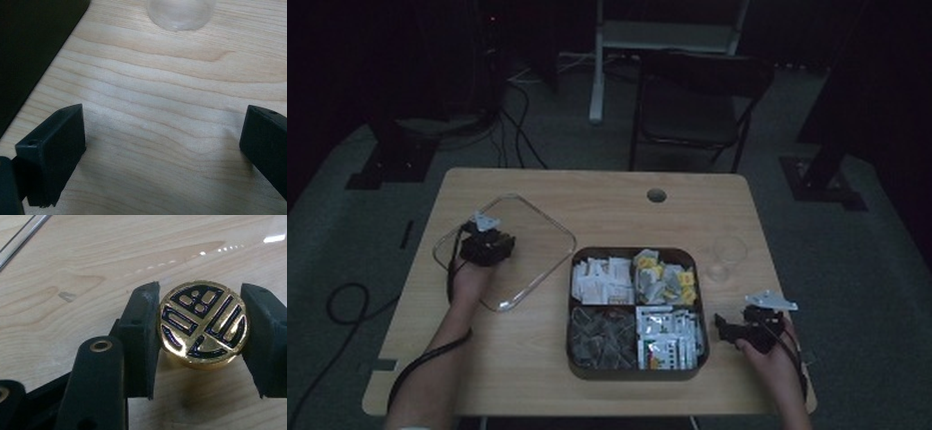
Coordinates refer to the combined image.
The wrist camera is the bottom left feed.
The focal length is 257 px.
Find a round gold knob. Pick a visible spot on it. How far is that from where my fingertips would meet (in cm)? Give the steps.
Where the fingertips would meet: pixel (198, 313), depth ~ 11.4 cm
Round gold knob: pixel (203, 324), depth ~ 7.5 cm
Ahead = object depth - fingertip depth = 7.5 - 11.4 = -3.9 cm
Right of the fingertips ~ -0.1 cm
Down from the fingertips ~ 0.1 cm
Total distance = sqrt(ahead**2 + right**2 + down**2) = sqrt((-3.9)**2 + (-0.1)**2 + 0.1**2) = 3.9 cm
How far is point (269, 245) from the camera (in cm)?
15.1
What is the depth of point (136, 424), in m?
0.102
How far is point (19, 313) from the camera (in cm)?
13.1
